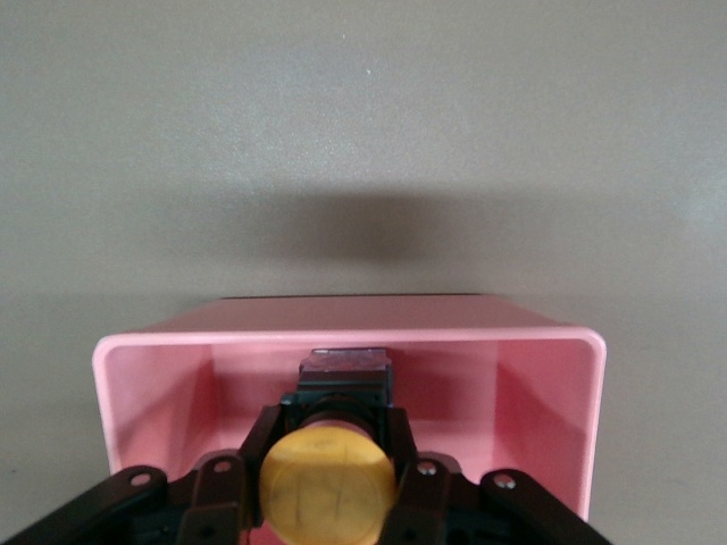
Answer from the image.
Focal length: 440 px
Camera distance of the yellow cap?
11.3 cm

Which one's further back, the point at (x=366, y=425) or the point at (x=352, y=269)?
the point at (x=352, y=269)

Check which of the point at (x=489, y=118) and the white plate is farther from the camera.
not visible

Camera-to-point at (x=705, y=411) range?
20.2 cm

